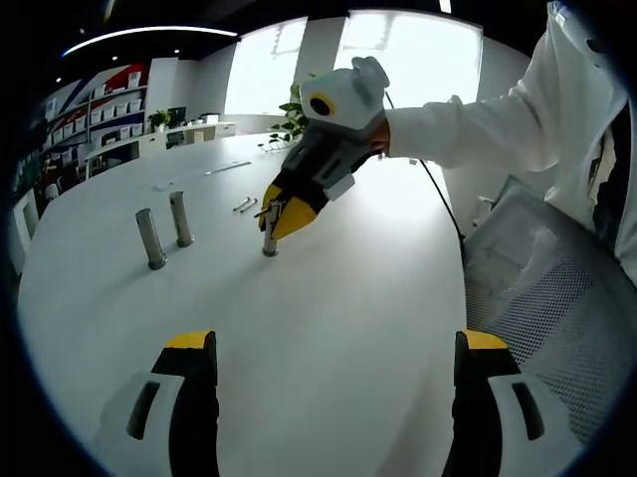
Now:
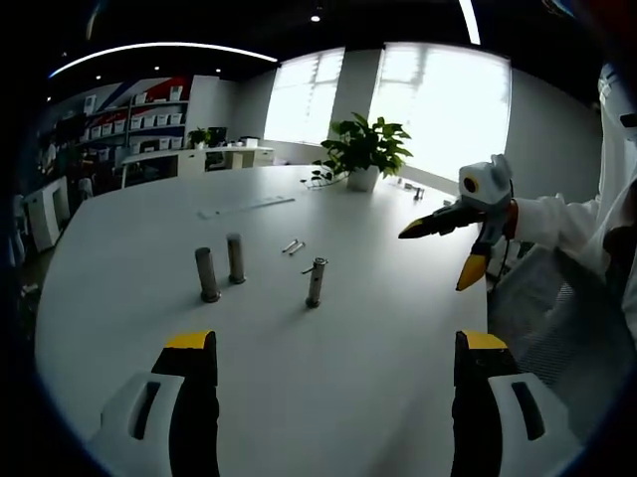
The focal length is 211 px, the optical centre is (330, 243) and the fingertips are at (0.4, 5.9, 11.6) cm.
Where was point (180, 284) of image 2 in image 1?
[130, 257]
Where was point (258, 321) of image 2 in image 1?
[206, 281]
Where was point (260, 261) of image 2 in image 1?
[210, 222]
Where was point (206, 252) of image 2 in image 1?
[146, 214]
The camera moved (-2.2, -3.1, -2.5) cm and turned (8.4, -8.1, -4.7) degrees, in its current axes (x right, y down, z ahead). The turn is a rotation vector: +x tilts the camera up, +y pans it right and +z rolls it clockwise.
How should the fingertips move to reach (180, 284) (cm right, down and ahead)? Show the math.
In image 1: (130, 257)
Lens distortion: too large to triangulate
Depth ~ 22.8 cm
Right of the camera ~ -20.3 cm
Down from the camera ~ 5.6 cm
From the fingertips = (right, down, depth) - fingertips = (-20.3, 5.6, 22.8) - (0.4, 5.9, 11.6) = (-20.7, -0.3, 11.2) cm
Would closing now pinch that exact spot? no
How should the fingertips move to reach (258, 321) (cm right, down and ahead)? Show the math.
In image 1: (206, 281)
Lens distortion: too large to triangulate
Depth ~ 21.2 cm
Right of the camera ~ -8.0 cm
Down from the camera ~ 8.7 cm
From the fingertips = (right, down, depth) - fingertips = (-8.0, 8.7, 21.2) - (0.4, 5.9, 11.6) = (-8.4, 2.8, 9.6) cm
Would closing now pinch that exact spot? no
